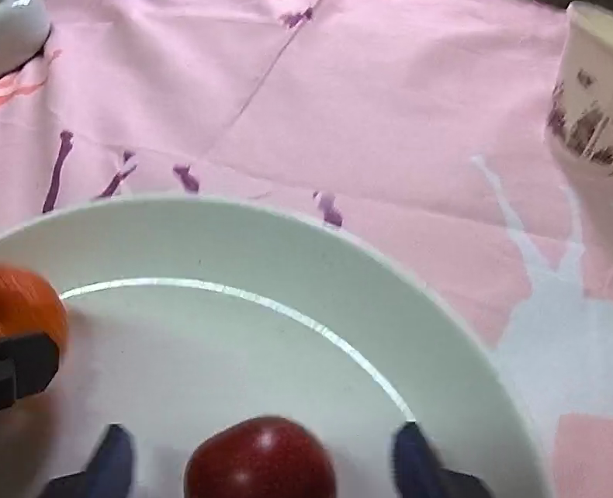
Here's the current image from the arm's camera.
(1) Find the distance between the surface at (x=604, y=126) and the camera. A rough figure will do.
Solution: About 9 inches
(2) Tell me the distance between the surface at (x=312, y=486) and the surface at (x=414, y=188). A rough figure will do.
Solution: About 6 inches
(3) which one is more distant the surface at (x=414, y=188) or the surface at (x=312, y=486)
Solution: The surface at (x=414, y=188)
